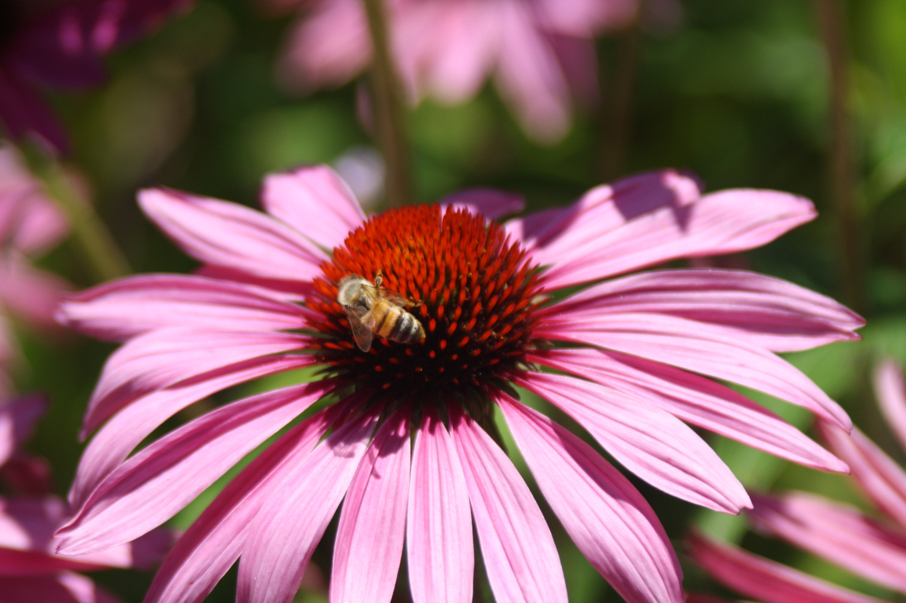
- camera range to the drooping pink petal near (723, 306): 17.0 centimetres
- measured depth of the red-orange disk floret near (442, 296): 18.3 centimetres
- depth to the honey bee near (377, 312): 17.3 centimetres
